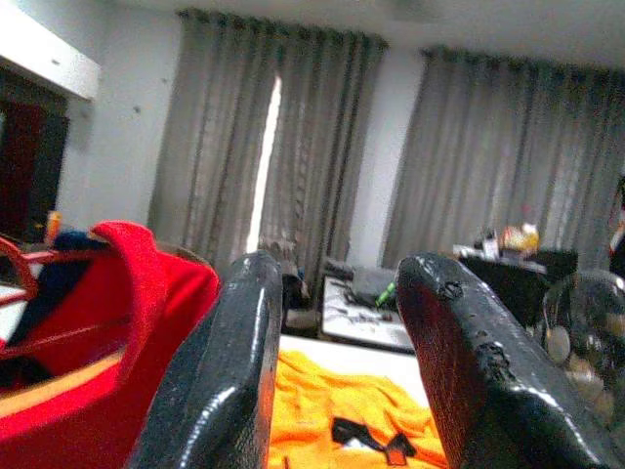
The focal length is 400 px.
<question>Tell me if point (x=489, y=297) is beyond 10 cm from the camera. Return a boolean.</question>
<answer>False</answer>
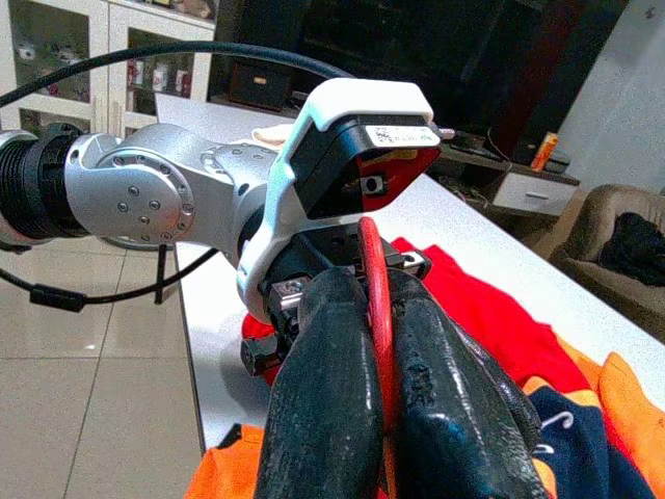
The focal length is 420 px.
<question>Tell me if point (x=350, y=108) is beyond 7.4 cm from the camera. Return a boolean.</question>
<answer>True</answer>
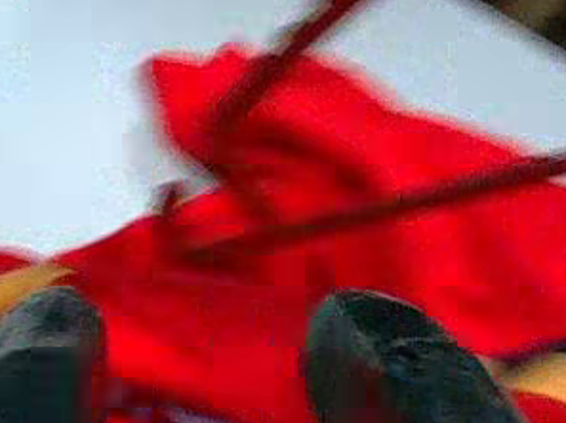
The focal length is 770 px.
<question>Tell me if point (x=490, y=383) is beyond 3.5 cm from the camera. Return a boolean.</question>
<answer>True</answer>
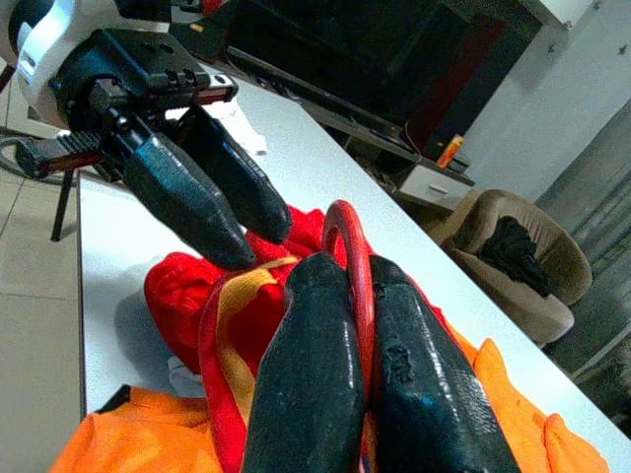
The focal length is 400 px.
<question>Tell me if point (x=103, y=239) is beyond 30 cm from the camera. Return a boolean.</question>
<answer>True</answer>
